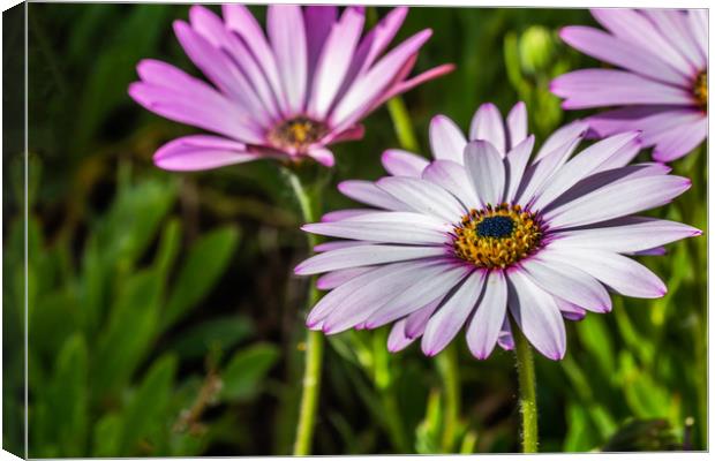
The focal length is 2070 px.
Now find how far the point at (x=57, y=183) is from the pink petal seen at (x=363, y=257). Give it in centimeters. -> 11.8 cm.
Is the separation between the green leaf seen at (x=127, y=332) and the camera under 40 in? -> Yes.
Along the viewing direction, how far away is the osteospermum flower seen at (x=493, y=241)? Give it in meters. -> 0.347 m.
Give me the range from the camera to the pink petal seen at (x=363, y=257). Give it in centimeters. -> 34.8 cm.
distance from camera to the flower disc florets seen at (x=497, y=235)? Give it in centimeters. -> 34.8 cm.
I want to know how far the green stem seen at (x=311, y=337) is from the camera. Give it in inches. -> 14.7 in.
